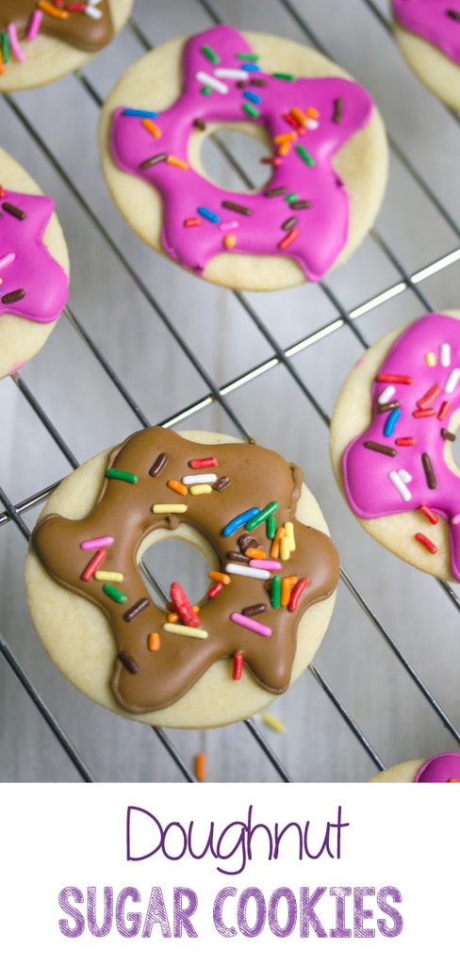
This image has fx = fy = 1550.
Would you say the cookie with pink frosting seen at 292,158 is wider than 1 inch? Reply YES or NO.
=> YES.
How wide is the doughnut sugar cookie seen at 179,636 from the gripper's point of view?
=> 2.7 inches.
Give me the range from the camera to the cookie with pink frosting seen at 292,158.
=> 15.3 inches.
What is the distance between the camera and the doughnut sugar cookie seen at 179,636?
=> 13.4 inches.
